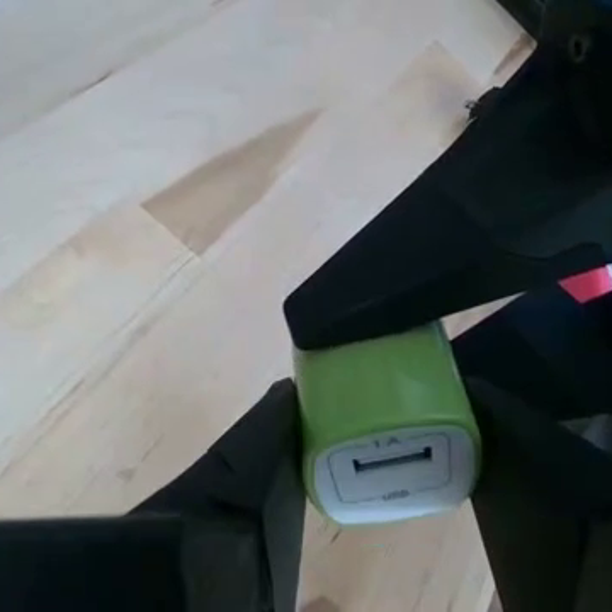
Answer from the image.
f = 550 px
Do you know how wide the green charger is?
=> 2.6cm
